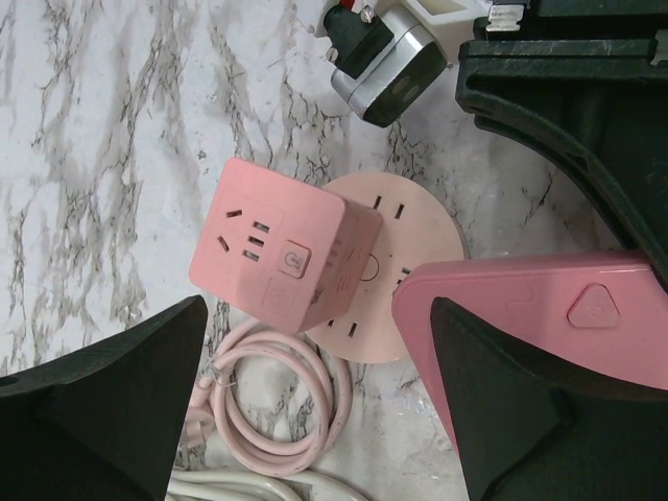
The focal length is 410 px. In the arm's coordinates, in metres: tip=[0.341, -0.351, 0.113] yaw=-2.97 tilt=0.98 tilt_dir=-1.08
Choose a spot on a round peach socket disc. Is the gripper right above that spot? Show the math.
Round peach socket disc: pixel (419, 234)
Spot straight below the gripper: (381, 296)
Gap right in the picture ≈ 0.021 m
Gap up in the picture ≈ 0.031 m
Picture right, in the arm's axes = (cos(yaw), sin(yaw)) = (cos(-2.97), sin(-2.97)) = (-0.985, -0.171)
Picture up, in the arm's axes = (-sin(yaw), cos(yaw)) = (0.171, -0.985)
Move = gap right × picture right + gap up × picture up = 0.021 × (-0.985, -0.171) + 0.031 × (0.171, -0.985) = (-0.015, -0.034) m
Target = tip + move = (0.341, -0.351) + (-0.015, -0.034) = (0.326, -0.385) m
Length of the move = √((-0.015)² + (-0.034)²) = 0.037 m
Lined up (within 0.02 m)? 0.037 ≥ 0.02, so no
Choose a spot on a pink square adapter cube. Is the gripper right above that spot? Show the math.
Pink square adapter cube: pixel (286, 245)
Spot straight below the gripper: (381, 296)
Gap right in the picture ≈ -0.020 m
Gap up in the picture ≈ 0.024 m
Picture right, in the arm's axes = (cos(yaw), sin(yaw)) = (cos(-2.97), sin(-2.97)) = (-0.985, -0.171)
Picture up, in the arm's axes = (-sin(yaw), cos(yaw)) = (0.171, -0.985)
Move = gap right × picture right + gap up × picture up = -0.020 × (-0.985, -0.171) + 0.024 × (0.171, -0.985) = (0.024, -0.020) m
Target = tip + move = (0.341, -0.351) + (0.024, -0.020) = (0.365, -0.371) m
Length of the move = √(0.024² + (-0.020)²) = 0.031 m
Lined up (within 0.02 m)? 0.031 ≥ 0.02, so no
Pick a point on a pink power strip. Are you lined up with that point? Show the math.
Pink power strip: pixel (592, 310)
Spot straight below the gripper: (381, 296)
Gap right in the picture ≈ 0.089 m
Gap up in the picture ≈ 0.000 m
Picture right, in the arm's axes = (cos(yaw), sin(yaw)) = (cos(-2.97), sin(-2.97)) = (-0.985, -0.171)
Picture up, in the arm's axes = (-sin(yaw), cos(yaw)) = (0.171, -0.985)
Move = gap right × picture right + gap up × picture up = 0.089 × (-0.985, -0.171) + 0.000 × (0.171, -0.985) = (-0.088, -0.015) m
Target = tip + move = (0.341, -0.351) + (-0.088, -0.015) = (0.253, -0.366) m
Length of the move = √((-0.088)² + (-0.015)²) = 0.089 m
Lined up (within 0.02 m)? 0.089 ≥ 0.02, so no
